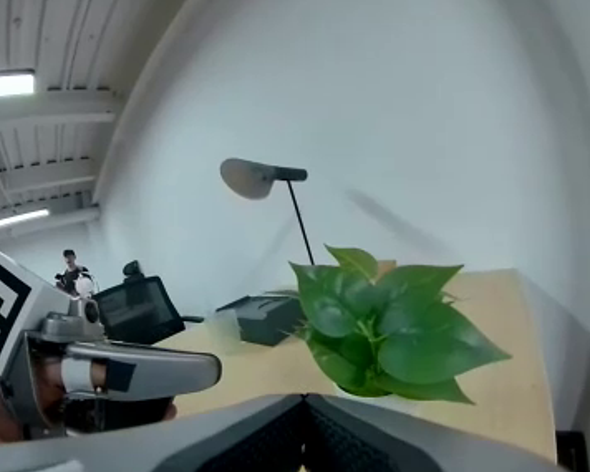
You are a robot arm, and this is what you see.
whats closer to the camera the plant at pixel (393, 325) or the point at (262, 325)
The plant at pixel (393, 325) is closer to the camera.

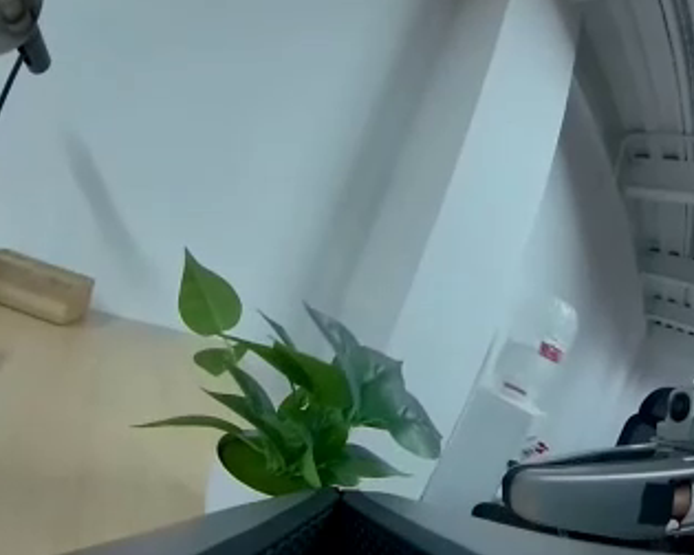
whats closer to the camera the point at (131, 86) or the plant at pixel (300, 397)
The plant at pixel (300, 397) is closer to the camera.

